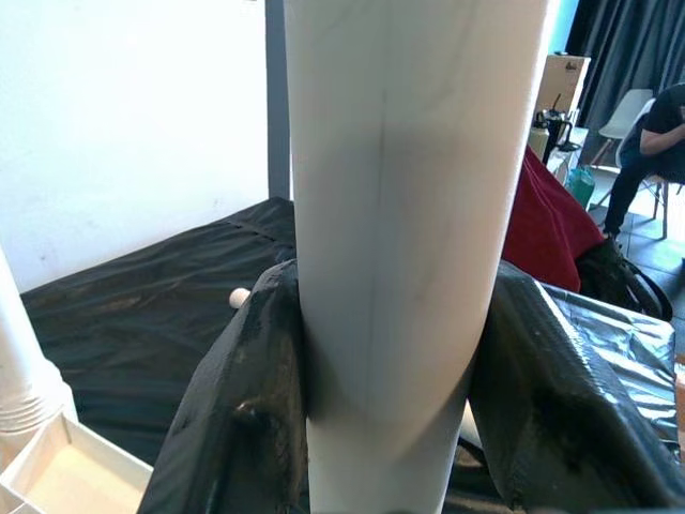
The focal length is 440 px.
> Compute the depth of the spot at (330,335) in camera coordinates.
I'd estimate 6.8 cm.
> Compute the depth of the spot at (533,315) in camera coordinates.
I'd estimate 6.6 cm.
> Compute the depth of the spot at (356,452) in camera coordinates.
I'd estimate 7.8 cm.
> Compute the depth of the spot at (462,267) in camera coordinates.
I'd estimate 6.1 cm.
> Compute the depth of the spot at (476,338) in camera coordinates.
I'd estimate 7.0 cm.
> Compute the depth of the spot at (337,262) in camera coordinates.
I'd estimate 6.2 cm.
